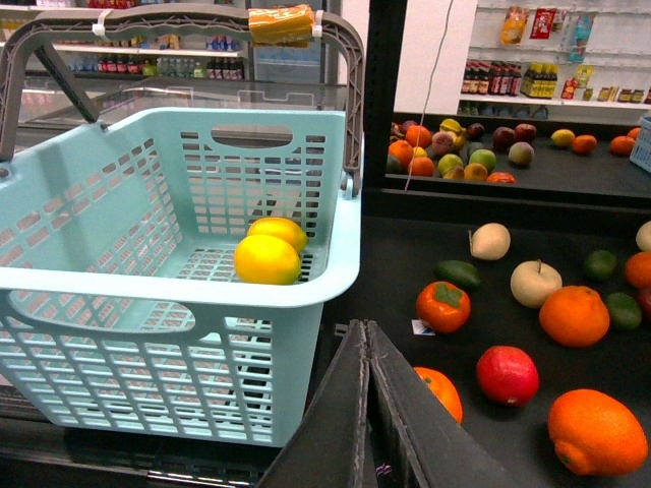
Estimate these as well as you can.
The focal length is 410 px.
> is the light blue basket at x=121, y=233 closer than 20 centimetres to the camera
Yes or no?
No
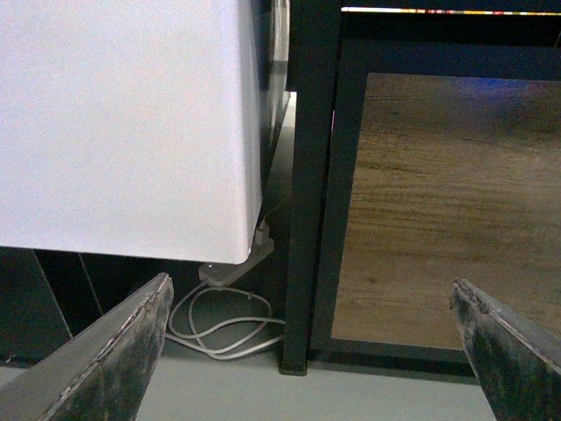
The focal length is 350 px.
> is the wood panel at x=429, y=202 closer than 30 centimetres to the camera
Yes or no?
No
